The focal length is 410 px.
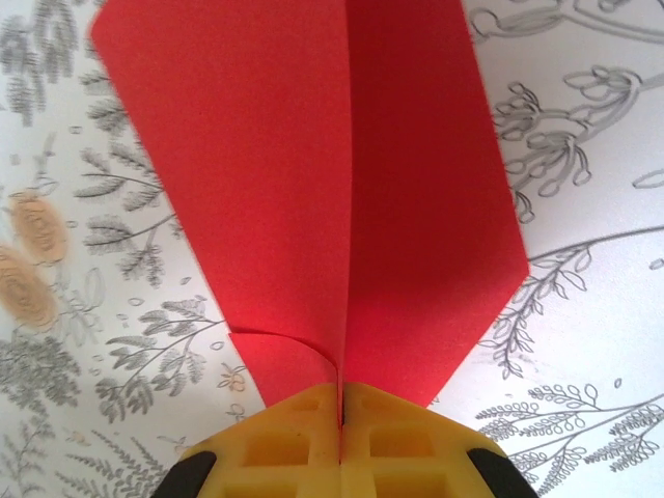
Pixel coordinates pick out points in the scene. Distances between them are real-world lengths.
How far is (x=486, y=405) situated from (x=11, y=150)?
0.183m

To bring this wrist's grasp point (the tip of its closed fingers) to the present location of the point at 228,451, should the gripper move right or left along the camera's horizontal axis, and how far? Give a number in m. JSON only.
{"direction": "left", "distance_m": 0.018}

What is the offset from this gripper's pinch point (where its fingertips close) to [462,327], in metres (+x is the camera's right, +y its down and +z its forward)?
(0.034, -0.014, 0.017)

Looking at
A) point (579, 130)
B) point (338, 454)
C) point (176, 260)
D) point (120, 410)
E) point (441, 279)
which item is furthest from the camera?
point (120, 410)

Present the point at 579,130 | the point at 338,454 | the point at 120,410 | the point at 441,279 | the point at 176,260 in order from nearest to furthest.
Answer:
the point at 338,454 < the point at 579,130 < the point at 441,279 < the point at 176,260 < the point at 120,410

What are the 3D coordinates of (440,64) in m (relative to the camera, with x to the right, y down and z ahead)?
(0.023, -0.040, 0.087)

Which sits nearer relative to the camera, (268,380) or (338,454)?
(338,454)

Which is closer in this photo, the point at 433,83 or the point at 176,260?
the point at 433,83

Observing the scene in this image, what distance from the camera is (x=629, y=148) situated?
8.3cm

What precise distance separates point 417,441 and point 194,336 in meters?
0.105

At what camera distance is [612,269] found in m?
0.093

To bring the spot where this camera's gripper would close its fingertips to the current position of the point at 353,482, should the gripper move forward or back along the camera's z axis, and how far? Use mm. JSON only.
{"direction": "back", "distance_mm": 38}

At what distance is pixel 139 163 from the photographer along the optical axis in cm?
12.7

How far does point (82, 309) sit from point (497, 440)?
166 mm

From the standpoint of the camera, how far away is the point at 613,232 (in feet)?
0.295

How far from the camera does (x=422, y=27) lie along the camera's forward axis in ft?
0.279

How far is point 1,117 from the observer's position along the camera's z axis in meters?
0.140

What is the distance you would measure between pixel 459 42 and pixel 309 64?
0.034m

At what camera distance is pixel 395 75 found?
9.0 centimetres

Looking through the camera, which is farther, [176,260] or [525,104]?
[176,260]

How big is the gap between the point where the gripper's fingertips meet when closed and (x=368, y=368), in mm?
31

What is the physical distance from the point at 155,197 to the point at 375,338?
8.3 centimetres

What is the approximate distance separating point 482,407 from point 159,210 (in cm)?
11.9

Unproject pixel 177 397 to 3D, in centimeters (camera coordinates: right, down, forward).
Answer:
(-6.7, 6.3, 17.1)

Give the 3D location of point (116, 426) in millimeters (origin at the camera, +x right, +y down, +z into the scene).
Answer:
(-108, 88, 199)

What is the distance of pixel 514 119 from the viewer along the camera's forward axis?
0.288 feet

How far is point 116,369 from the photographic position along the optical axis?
0.179 meters
